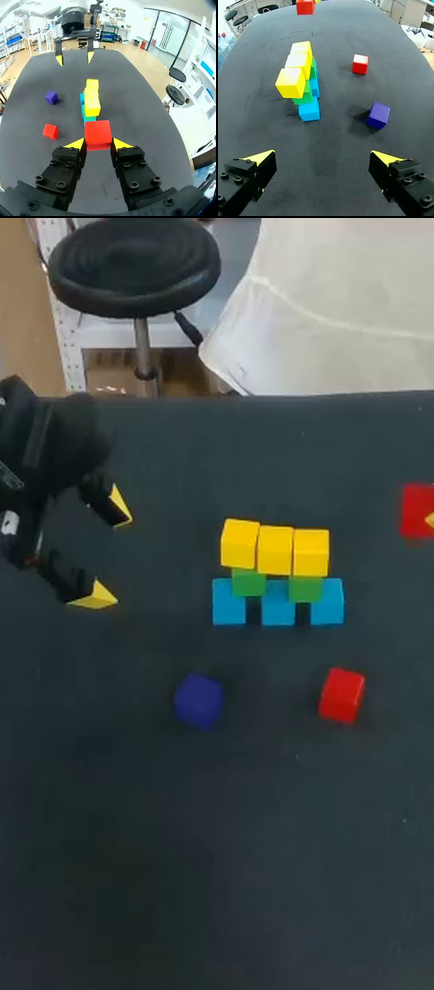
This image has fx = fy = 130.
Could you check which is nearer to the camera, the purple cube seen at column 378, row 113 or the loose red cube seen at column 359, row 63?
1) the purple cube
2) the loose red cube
1
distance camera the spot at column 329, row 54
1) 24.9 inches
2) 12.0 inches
2
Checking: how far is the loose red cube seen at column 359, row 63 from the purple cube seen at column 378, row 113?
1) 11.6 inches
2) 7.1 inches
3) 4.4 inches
3
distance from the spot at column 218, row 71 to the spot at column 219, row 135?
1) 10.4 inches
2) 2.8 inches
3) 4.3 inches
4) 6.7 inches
1
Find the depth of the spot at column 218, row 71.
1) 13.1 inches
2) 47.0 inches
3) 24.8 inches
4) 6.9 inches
1
